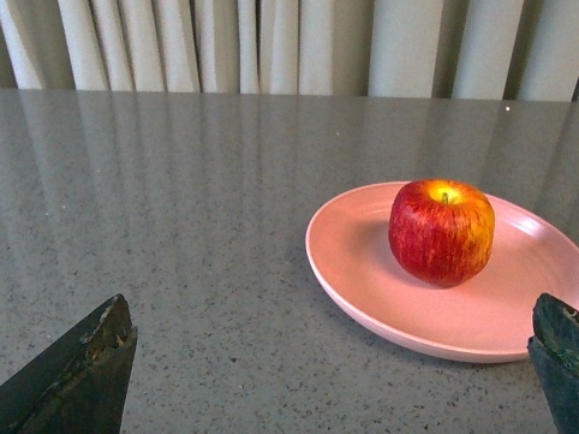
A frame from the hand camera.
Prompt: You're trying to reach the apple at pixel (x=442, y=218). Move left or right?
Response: right

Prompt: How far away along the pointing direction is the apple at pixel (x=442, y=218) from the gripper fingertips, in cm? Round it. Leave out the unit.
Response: 18

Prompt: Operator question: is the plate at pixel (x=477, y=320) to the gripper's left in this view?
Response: nope

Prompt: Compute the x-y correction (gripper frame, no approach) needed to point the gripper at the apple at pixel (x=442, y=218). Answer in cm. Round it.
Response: 9 to the right; 9 down

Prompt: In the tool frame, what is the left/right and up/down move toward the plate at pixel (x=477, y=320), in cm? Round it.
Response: 12 to the right; 15 down

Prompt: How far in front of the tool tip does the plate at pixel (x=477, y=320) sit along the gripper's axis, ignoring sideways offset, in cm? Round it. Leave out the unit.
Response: 15

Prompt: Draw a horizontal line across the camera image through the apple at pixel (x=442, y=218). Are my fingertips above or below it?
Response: below

